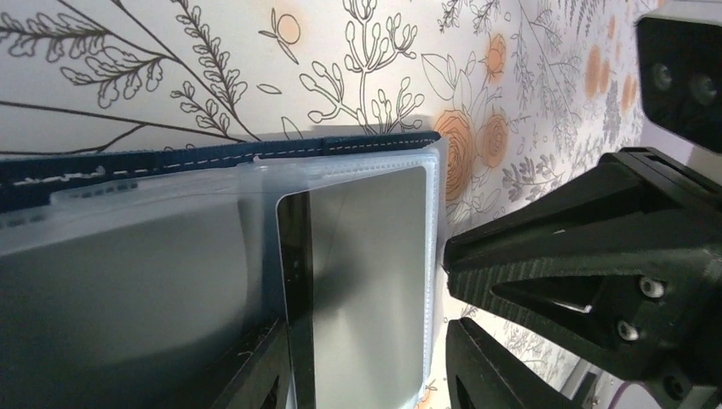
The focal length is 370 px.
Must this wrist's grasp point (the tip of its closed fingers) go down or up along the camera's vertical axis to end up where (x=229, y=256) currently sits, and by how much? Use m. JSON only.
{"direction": "up", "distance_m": 0.023}

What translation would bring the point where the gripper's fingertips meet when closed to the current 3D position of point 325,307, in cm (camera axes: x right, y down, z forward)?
(-1.2, -0.6, 0.5)

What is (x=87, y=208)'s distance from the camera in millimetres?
63

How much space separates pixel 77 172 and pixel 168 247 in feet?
0.065

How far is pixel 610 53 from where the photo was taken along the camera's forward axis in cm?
31.8

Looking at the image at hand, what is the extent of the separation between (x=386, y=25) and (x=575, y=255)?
9.7 centimetres

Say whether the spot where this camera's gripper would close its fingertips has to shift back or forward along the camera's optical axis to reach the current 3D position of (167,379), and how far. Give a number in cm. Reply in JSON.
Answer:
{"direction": "back", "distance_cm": 2.0}

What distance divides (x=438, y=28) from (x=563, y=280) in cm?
11.5

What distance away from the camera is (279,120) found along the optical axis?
93 millimetres

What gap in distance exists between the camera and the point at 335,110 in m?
0.105

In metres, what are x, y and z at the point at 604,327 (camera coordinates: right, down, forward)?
(0.093, 0.048, 0.140)

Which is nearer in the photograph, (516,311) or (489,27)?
(516,311)

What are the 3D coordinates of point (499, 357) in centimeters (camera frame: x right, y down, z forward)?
(2.6, 2.9, 6.9)

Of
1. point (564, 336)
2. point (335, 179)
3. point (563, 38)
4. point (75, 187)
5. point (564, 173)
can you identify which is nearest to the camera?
point (75, 187)

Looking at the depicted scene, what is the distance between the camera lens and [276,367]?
3.47 inches

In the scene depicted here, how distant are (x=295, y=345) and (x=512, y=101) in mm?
161

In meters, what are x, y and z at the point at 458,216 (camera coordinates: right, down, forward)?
(0.044, 0.006, 0.168)

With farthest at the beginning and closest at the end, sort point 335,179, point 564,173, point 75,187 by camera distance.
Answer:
point 564,173 → point 335,179 → point 75,187

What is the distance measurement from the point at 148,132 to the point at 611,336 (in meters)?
0.164

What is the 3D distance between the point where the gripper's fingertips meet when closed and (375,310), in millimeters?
22

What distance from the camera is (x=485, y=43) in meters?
0.161

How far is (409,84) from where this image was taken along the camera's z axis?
5.03 inches

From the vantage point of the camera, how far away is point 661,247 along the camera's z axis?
0.365ft

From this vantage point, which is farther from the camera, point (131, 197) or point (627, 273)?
point (627, 273)

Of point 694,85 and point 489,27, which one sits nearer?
point 694,85

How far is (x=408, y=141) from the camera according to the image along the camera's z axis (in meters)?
0.131

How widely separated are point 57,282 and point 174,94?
40mm
